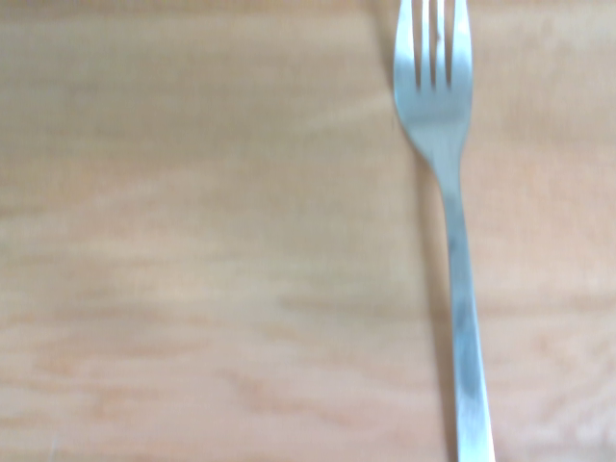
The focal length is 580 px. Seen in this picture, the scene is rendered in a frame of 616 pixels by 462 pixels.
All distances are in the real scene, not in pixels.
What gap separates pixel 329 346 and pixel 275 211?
0.055 m

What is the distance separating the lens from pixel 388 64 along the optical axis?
0.225 meters

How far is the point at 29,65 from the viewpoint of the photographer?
0.224m

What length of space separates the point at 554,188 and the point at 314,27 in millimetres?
110

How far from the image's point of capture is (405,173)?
222 mm

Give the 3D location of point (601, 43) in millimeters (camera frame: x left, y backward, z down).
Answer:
(-112, -226, -70)

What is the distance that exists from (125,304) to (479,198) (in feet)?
0.454

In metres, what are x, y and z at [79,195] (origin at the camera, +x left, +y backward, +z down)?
(0.086, -0.220, -0.011)

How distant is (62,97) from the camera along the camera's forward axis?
223mm

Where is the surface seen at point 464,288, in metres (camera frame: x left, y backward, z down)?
(-0.058, -0.218, 0.023)

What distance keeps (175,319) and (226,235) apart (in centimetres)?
3.6

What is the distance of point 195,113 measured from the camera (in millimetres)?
223

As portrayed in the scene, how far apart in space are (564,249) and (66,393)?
0.628 feet

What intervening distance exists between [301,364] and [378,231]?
57 millimetres

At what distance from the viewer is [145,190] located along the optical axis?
220 mm

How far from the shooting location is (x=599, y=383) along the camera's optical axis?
0.217 m

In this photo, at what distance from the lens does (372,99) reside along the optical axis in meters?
0.224

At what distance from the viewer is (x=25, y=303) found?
21.7cm
